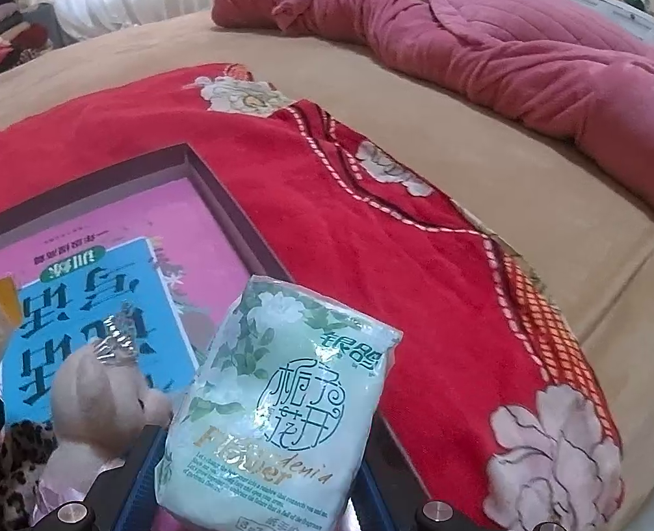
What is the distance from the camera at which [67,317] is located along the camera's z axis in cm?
19.9

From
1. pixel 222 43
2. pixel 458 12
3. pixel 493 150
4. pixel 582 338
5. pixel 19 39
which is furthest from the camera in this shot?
pixel 19 39

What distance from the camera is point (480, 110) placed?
47.8cm

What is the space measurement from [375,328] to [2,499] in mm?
146

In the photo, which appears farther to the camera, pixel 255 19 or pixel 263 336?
pixel 255 19

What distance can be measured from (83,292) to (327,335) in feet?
0.60

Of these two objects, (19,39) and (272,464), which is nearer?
(272,464)

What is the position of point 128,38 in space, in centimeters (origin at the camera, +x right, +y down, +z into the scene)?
(-61.9, -81.1, 109.1)

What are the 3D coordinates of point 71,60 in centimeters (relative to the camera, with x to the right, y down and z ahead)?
(-72.9, -67.2, 93.3)

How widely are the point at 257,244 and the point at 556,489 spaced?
0.19 meters

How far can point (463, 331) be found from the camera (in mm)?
200

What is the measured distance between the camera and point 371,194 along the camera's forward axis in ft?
0.94

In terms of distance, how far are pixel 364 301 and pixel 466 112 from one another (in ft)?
1.24

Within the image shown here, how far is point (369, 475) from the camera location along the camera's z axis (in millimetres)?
89

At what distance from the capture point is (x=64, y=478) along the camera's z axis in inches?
3.44

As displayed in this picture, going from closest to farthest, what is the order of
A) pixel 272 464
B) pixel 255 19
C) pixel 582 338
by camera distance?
pixel 272 464
pixel 582 338
pixel 255 19

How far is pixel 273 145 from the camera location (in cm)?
33.5

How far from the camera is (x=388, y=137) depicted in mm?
392

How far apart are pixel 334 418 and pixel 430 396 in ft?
0.28

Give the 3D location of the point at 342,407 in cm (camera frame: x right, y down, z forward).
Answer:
(0.4, 3.6, 9.8)

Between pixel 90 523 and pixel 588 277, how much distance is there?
0.31 m

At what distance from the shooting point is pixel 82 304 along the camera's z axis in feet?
0.68
